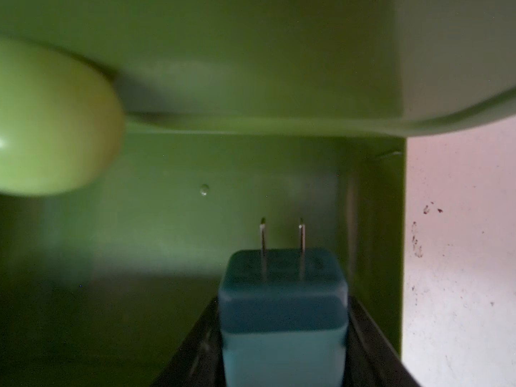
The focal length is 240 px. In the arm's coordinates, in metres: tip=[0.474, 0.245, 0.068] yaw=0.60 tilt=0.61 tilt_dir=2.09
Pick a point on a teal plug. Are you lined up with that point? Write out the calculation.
Teal plug: at (282, 280)
Spot straight below the gripper: (292, 312)
Gap right in the image ≈ -0.005 m
Gap up in the image ≈ 0.016 m
Image right, in the arm's axes = (cos(yaw), sin(yaw)) = (cos(0.60), sin(0.60)) = (0.825, 0.565)
Image up, in the arm's axes = (-sin(yaw), cos(yaw)) = (-0.565, 0.825)
Move = gap right · image right + gap up · image up = -0.005 · (0.825, 0.565) + 0.016 · (-0.565, 0.825) = (-0.013, 0.010) m
Goal = tip + move = (0.474, 0.245) + (-0.013, 0.010) = (0.461, 0.255) m
Length of the move = √((-0.013)² + 0.010²) = 0.016 m
Lined up (within 0.02 m)? 0.016 < 0.02, so yes
